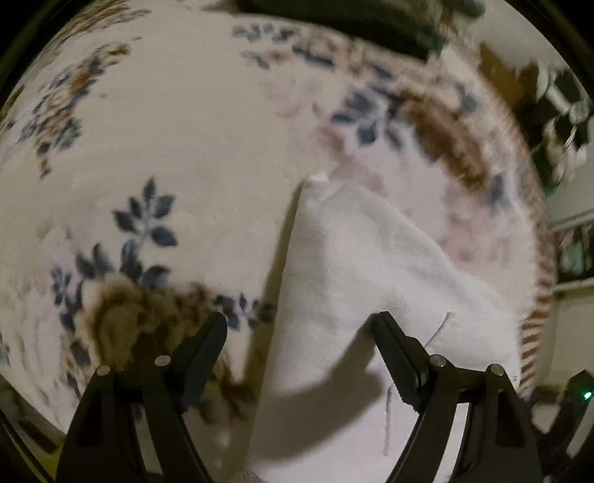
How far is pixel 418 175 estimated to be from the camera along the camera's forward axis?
0.552ft

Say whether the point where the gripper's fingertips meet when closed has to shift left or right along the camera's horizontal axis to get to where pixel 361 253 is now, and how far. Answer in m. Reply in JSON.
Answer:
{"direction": "right", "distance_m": 0.036}

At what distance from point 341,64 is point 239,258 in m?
0.221

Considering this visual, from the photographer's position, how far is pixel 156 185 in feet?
0.397

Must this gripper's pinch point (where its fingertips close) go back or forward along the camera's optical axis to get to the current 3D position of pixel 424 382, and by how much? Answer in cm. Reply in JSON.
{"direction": "back", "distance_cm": 6.4}

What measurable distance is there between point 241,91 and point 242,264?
0.138 m

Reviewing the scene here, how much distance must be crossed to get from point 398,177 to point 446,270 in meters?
0.081

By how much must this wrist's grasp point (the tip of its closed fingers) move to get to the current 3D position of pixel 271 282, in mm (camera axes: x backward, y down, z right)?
(0, -17, -16)

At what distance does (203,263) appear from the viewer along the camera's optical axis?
0.408 ft

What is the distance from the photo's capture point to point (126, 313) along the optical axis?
10.8 centimetres

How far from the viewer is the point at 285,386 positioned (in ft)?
0.369

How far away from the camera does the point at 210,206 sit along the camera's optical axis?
128 mm

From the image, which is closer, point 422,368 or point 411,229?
point 422,368

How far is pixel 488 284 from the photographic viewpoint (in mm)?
171

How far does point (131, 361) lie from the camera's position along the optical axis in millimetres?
104

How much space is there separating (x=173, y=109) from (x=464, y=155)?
0.984 ft

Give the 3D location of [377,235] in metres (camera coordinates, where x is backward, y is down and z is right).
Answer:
(-0.136, -0.011, 0.048)

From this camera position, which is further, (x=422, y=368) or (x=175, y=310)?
(x=175, y=310)

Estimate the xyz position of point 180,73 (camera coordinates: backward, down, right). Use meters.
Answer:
(-0.136, -0.162, -0.108)

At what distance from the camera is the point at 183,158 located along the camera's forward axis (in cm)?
12.7

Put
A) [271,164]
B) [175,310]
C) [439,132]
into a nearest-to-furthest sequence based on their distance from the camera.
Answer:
[175,310]
[271,164]
[439,132]

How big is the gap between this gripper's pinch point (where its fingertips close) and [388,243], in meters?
0.070

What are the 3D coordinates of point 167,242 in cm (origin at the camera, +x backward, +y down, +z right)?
(-12.1, -0.6, -7.9)

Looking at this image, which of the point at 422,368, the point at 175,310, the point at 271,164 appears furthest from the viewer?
the point at 271,164

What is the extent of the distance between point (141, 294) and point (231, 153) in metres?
0.106

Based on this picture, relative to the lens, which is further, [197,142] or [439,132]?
[439,132]
